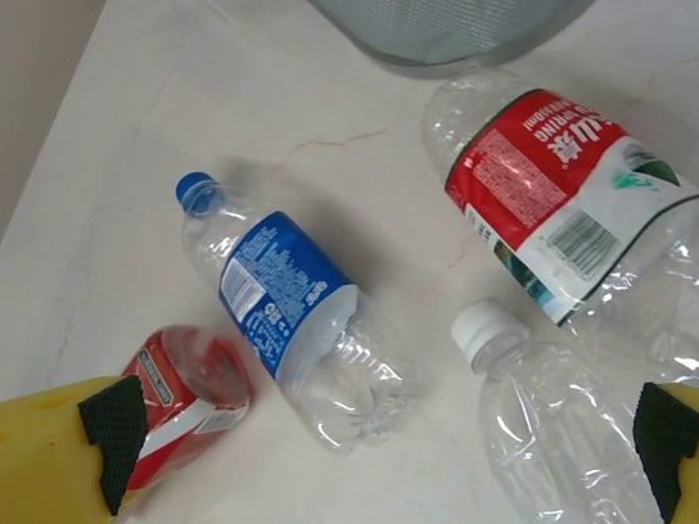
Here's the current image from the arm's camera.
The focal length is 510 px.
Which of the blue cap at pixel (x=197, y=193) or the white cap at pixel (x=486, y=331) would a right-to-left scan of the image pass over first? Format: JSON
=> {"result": "the white cap"}
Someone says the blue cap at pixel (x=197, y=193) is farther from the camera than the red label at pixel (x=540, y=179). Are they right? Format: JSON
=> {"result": "yes"}
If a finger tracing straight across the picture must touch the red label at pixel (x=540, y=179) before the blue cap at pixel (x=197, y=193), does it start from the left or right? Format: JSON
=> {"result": "right"}
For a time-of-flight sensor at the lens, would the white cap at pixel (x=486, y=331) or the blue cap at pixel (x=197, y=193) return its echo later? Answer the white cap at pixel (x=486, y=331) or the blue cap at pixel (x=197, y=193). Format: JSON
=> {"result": "the blue cap"}
